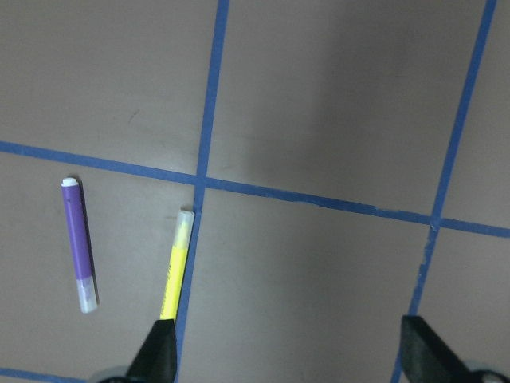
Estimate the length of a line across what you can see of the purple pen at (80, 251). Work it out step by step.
True span ≈ 13.6 cm
Edges: (69, 178), (89, 311)
Apparent span = √((89 - 69)² + (311 - 178)²) = 134 px
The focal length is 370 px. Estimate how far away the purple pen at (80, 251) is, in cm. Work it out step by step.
Distance from the camera = focal length × true span / apparent span = 370 × 13.6 / 134 = 37.6 cm
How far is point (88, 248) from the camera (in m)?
0.369
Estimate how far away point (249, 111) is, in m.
0.351
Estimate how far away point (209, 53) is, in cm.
34.0
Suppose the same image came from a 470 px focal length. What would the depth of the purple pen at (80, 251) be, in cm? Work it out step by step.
Distance from the camera = focal length × true span / apparent span = 470 × 13.6 / 134 = 47.7 cm
